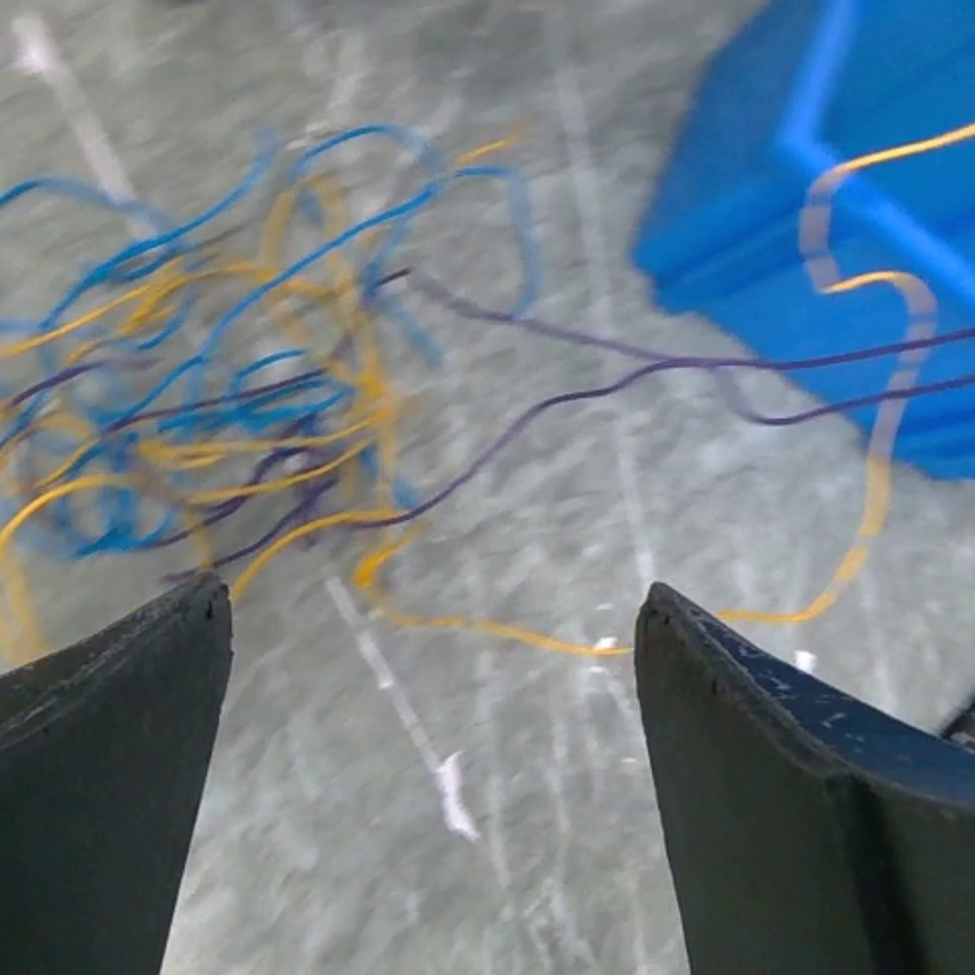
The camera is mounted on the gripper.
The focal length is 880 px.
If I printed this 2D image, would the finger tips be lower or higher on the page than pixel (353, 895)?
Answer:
Higher
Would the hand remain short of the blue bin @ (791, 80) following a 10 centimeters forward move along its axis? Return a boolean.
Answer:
True
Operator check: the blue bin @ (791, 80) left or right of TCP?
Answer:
right
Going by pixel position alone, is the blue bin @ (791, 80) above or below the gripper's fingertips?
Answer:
Above
